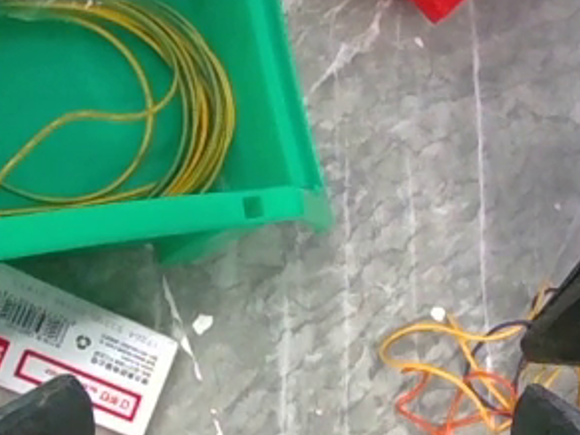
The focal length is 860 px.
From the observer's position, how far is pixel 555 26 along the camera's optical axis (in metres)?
0.463

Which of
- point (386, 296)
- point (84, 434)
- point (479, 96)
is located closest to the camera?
point (84, 434)

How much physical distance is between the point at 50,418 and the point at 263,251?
22.7 centimetres

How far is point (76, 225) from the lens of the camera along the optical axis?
0.241 metres

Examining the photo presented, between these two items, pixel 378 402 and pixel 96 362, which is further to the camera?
pixel 378 402

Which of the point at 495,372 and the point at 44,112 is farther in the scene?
the point at 495,372

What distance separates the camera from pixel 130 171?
329 mm

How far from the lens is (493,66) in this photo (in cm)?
43.6

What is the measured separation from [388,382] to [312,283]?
0.177 ft

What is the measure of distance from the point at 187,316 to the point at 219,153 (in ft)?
0.209

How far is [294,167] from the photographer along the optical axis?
0.317 m

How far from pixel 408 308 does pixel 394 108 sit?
9.4cm

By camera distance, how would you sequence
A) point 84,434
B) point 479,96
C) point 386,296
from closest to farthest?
point 84,434, point 386,296, point 479,96

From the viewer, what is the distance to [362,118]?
39.1cm

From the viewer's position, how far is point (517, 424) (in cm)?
14.0

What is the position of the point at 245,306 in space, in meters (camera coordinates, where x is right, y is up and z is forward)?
(-0.018, -0.036, 0.343)

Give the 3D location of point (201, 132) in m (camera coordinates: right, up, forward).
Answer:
(-0.033, 0.032, 0.334)

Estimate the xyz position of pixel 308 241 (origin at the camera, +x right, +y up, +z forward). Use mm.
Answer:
(8, -11, 362)

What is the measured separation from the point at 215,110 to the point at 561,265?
198 millimetres

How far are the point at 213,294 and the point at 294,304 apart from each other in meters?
0.036

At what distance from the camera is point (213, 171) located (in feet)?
1.086

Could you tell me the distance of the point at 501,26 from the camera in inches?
17.53

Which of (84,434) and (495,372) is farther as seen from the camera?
(495,372)
